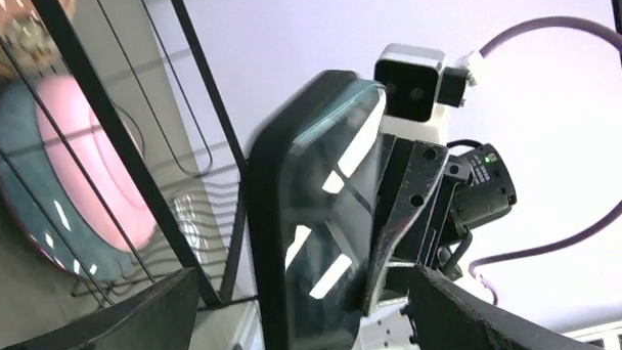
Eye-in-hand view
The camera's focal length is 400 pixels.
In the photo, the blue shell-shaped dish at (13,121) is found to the left of the gripper.
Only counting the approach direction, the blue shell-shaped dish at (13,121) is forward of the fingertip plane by 18.9 centimeters.
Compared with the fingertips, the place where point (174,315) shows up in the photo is lower.
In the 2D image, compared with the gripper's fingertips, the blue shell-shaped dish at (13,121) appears higher.
